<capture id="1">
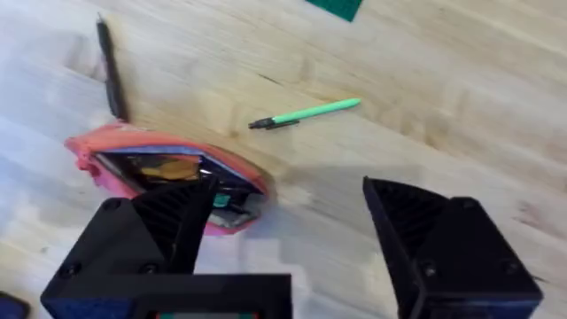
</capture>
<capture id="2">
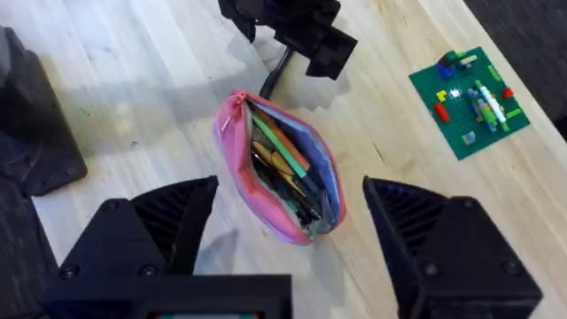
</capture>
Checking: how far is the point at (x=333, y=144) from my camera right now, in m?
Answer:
The camera sees the point at (x=333, y=144) at a depth of 0.492 meters.
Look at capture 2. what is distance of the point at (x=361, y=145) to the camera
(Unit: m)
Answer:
Relative to the camera, the point at (x=361, y=145) sits at a depth of 0.498 meters.
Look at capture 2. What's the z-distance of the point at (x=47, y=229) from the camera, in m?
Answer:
The point at (x=47, y=229) has a depth from the camera of 0.405 meters.
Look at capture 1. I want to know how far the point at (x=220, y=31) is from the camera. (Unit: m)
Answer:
The point at (x=220, y=31) appears at a camera distance of 0.427 meters.
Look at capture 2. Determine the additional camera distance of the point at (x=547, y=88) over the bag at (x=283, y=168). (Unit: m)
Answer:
Relative to the bag at (x=283, y=168), the point at (x=547, y=88) is further back by 1.309 meters.
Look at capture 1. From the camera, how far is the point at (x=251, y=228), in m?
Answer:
The point at (x=251, y=228) sits 0.410 meters from the camera.
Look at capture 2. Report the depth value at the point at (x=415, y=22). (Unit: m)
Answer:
The camera is separated from the point at (x=415, y=22) by 0.579 meters.
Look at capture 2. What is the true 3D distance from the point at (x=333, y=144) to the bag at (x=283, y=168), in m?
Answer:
The real-world distance between the point at (x=333, y=144) and the bag at (x=283, y=168) is approximately 0.105 meters.
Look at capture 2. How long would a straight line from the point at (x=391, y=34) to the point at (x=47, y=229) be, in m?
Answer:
From the point at (x=391, y=34) to the point at (x=47, y=229) it is 0.590 meters.
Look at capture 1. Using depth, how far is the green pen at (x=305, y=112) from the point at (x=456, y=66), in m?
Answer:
Measured in 3D, the distance from the green pen at (x=305, y=112) to the point at (x=456, y=66) is 0.210 meters.
